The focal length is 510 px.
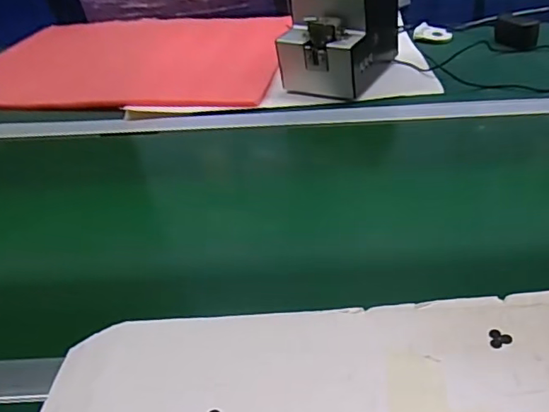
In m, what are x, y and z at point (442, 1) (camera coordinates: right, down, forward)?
(0.362, -0.423, 1.097)

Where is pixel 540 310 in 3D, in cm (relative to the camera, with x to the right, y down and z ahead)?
(22.8, 8.9, 39.3)

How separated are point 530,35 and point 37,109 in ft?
2.640

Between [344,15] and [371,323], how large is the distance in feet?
1.729

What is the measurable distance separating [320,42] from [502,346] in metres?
0.534

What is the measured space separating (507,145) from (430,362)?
941mm

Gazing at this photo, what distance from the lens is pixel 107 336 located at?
452mm

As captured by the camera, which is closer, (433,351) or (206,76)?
(433,351)

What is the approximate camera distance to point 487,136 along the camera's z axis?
3.881 feet

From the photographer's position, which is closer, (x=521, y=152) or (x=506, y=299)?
(x=506, y=299)

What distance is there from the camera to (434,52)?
961 mm

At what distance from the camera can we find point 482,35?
3.234 feet

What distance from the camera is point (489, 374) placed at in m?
0.355

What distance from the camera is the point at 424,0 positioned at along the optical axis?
1.102 meters

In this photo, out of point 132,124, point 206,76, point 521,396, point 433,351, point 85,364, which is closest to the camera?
point 521,396

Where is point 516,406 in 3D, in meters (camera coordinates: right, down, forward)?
(0.177, 0.147, 0.329)

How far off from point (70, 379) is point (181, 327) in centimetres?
9.3

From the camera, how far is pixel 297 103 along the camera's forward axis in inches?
32.24

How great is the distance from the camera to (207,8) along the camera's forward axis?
115.9 centimetres

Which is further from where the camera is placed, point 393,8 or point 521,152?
point 521,152

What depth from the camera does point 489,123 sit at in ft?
3.852

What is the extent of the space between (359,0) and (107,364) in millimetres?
592

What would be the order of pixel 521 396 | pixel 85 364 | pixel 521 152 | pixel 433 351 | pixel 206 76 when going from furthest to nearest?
pixel 521 152, pixel 206 76, pixel 85 364, pixel 433 351, pixel 521 396
